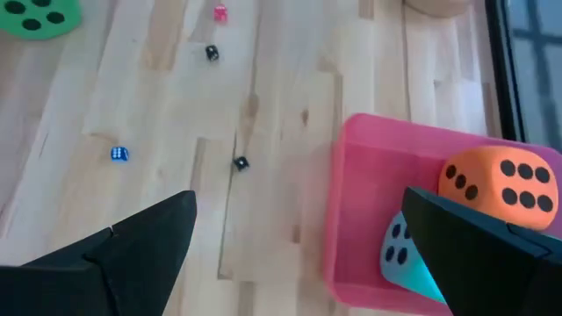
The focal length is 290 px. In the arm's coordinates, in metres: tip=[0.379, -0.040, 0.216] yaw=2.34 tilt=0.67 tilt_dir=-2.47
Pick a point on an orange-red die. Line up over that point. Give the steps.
Orange-red die: pixel (496, 178)
Going straight down, the gripper lands at: (273, 232)
Error right in the picture ≈ 0.216 m
Error up in the picture ≈ 0.049 m
Picture right, in the arm's axes = (cos(yaw), sin(yaw)) = (cos(2.34), sin(2.34)) = (-0.696, 0.718)
Picture up, in the arm's axes = (-sin(yaw), cos(yaw)) = (-0.718, -0.696)
Move = error right · picture right + error up · picture up = 0.216 · (-0.696, 0.718) + 0.049 · (-0.718, -0.696) = (-0.186, 0.121) m
New position = tip + move = (0.379, -0.040) + (-0.186, 0.121) = (0.193, 0.081) m
Length of the move = √((-0.186)² + 0.121²) = 0.222 m
Already lined up (within 0.02 m)? 0.222 ≥ 0.02, so no
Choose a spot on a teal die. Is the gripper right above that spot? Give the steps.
Teal die: pixel (33, 18)
Going straight down, the gripper lands at: (273, 232)
Error right in the picture ≈ -0.275 m
Error up in the picture ≈ 0.227 m
Picture right, in the arm's axes = (cos(yaw), sin(yaw)) = (cos(2.34), sin(2.34)) = (-0.696, 0.718)
Picture up, in the arm's axes = (-sin(yaw), cos(yaw)) = (-0.718, -0.696)
Move = error right · picture right + error up · picture up = -0.275 · (-0.696, 0.718) + 0.227 · (-0.718, -0.696) = (0.028, -0.355) m
New position = tip + move = (0.379, -0.040) + (0.028, -0.355) = (0.407, -0.395) m
Length of the move = √(0.028² + (-0.355)²) = 0.356 m
Lined up (within 0.02 m)? 0.356 ≥ 0.02, so no
